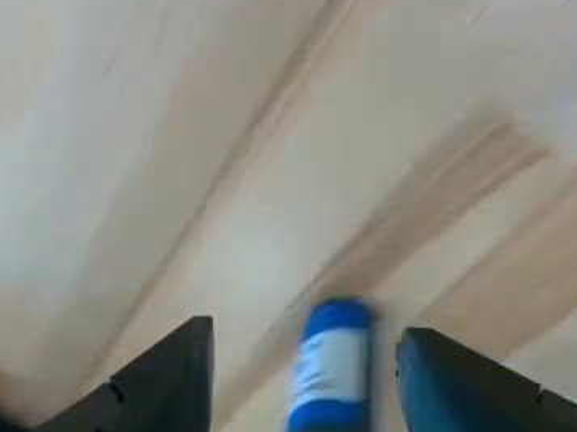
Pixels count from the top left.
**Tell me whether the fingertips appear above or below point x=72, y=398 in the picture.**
Above.

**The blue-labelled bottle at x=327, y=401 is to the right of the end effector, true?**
Yes.

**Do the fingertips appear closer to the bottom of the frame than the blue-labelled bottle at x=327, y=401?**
No.

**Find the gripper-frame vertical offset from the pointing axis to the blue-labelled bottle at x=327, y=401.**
Down by 52 mm.

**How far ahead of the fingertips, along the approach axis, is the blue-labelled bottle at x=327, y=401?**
Around 52 mm.

